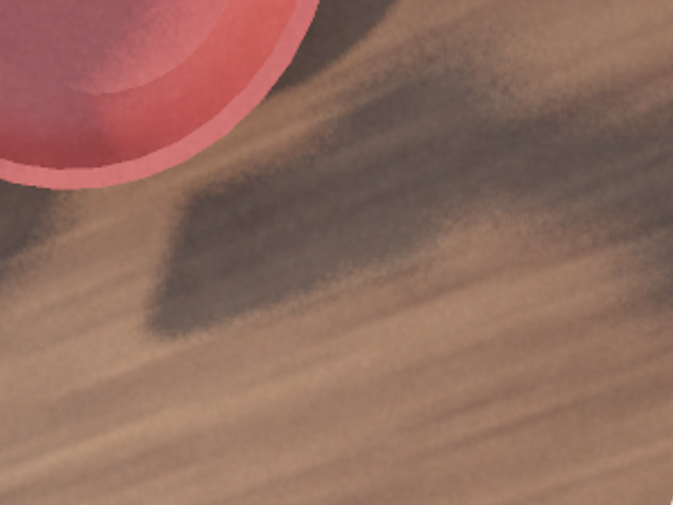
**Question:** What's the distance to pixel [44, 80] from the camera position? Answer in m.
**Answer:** 0.129 m

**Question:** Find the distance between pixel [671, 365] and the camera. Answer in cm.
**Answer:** 13.2 cm

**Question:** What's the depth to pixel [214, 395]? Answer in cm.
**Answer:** 13.7 cm

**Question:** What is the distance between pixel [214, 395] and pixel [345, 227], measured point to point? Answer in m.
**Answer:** 0.037 m

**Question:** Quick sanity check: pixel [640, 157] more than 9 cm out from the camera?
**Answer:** Yes

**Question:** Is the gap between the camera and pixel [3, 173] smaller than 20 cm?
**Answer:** Yes

